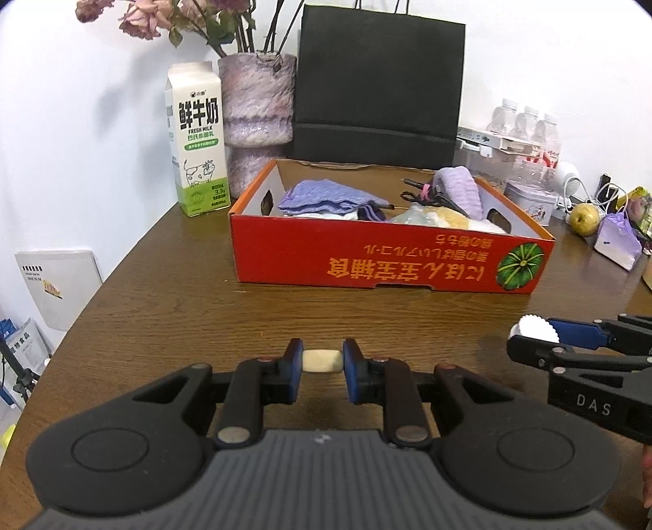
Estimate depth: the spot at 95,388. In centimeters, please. About 16.7 cm.
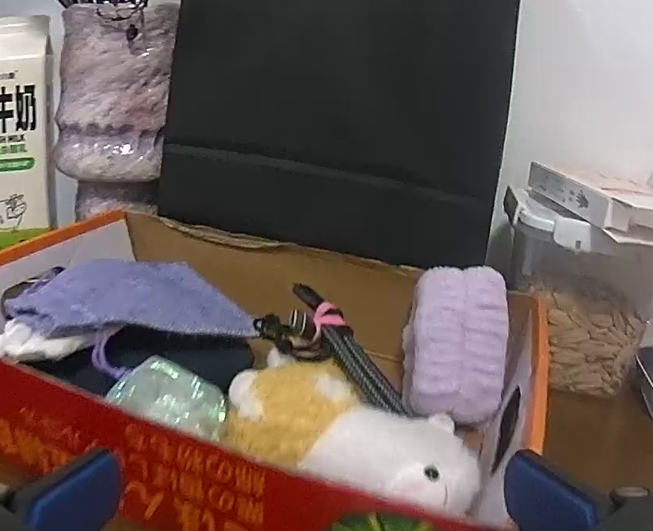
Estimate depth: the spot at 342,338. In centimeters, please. About 29.3 cm.
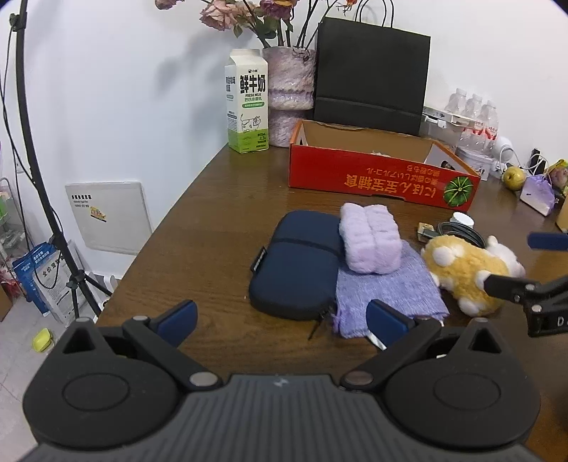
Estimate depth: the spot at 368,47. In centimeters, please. About 44.7 cm.
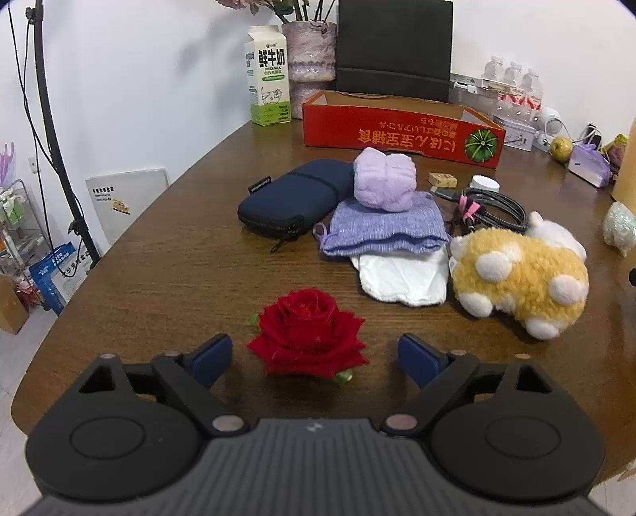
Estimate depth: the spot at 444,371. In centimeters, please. About 8.4 cm.
